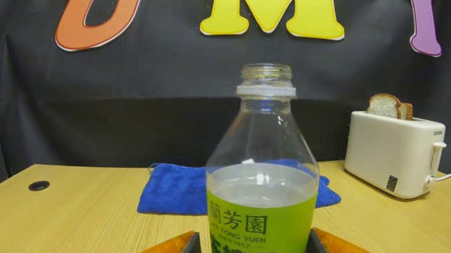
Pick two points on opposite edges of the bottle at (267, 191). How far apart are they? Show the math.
True span ~ 5.5 cm
Edge pixels: (207, 191), (316, 191)
Span in the image = 316 - 207 = 109 px
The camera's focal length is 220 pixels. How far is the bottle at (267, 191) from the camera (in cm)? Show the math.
Distance from the camera = focal length * true span / span in the image = 220 * 5.5 / 109 = 11.1 cm
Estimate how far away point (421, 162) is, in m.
0.303
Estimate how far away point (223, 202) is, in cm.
10.3
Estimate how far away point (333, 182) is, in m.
0.427
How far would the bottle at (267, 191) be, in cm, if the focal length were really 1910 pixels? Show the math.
Distance from the camera = focal length * true span / span in the image = 1910 * 5.5 / 109 = 96.4 cm
